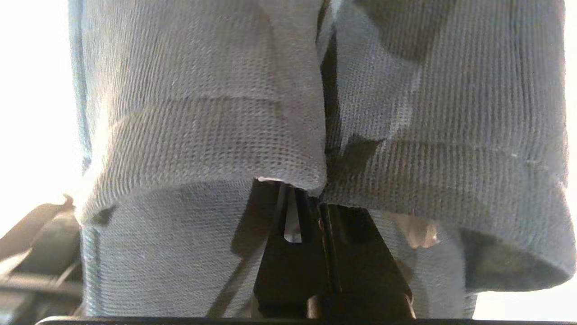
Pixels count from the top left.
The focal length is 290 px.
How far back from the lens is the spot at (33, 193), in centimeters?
48.1 cm

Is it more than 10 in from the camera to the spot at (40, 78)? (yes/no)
yes

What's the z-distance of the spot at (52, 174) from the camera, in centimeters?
46.2 cm

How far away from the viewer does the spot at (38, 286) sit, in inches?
13.8 in

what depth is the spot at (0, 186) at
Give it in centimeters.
47.8 cm

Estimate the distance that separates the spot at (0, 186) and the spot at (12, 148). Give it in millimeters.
86 mm

